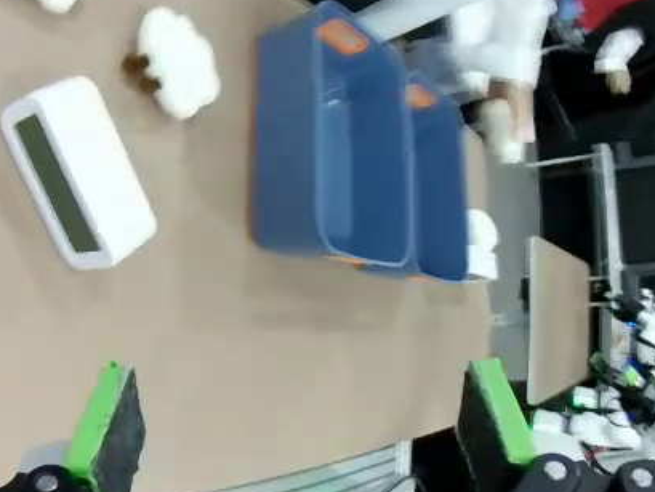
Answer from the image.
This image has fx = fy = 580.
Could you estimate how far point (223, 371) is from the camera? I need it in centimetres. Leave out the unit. 55.6
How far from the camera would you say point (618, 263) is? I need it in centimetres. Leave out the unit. 458.0
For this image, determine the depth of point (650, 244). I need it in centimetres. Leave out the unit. 443.4
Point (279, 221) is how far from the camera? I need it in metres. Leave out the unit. 0.571
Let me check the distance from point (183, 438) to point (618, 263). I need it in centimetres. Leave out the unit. 485.2
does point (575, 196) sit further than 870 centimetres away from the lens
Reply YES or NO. NO
